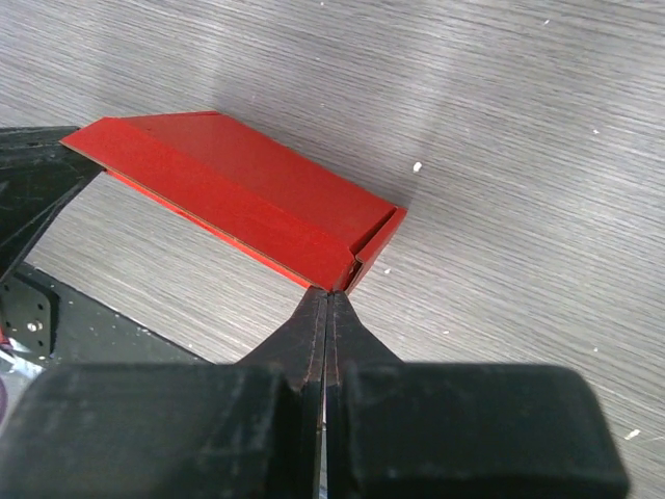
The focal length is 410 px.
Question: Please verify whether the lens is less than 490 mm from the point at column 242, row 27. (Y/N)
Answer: Y

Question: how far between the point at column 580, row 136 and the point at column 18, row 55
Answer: about 357 mm

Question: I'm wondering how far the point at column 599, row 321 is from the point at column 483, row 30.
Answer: about 154 mm

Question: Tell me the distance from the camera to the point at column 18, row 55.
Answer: about 281 mm

